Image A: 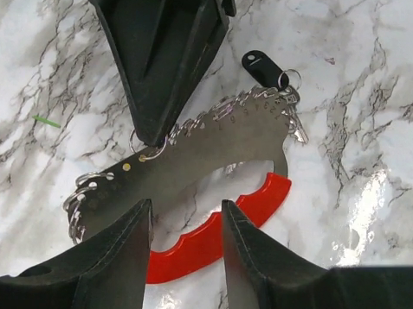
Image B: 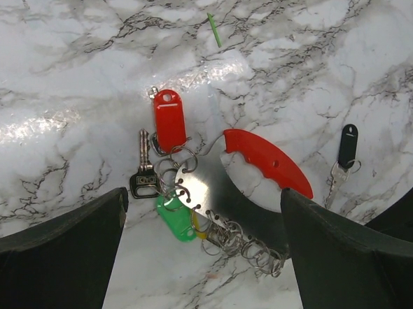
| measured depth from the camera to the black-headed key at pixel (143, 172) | 211 millimeters |
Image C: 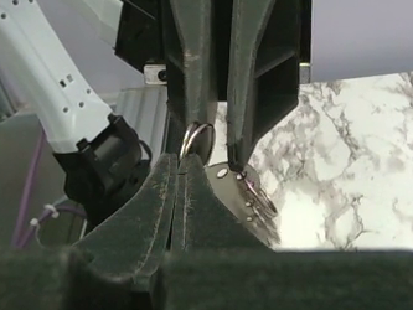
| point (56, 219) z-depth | 647 millimeters |
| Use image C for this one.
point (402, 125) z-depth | 675 millimeters |
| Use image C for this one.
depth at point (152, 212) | 99 millimeters |
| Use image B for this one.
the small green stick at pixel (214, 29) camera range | 227 millimeters |
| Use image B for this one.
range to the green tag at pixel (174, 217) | 220 millimeters |
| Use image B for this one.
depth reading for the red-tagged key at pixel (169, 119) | 212 millimeters |
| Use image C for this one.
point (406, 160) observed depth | 628 millimeters |
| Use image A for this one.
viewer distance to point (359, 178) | 242 millimeters |
